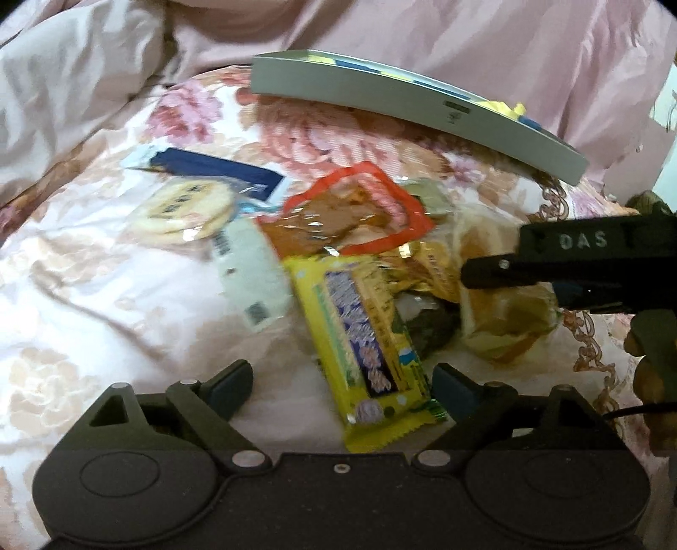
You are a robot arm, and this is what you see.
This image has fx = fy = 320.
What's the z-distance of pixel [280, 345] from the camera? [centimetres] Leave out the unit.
16.7

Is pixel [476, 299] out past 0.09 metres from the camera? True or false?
True.

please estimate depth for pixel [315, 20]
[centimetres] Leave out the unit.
39.9

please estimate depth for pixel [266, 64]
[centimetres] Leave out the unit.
21.3

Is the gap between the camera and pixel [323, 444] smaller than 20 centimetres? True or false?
True.

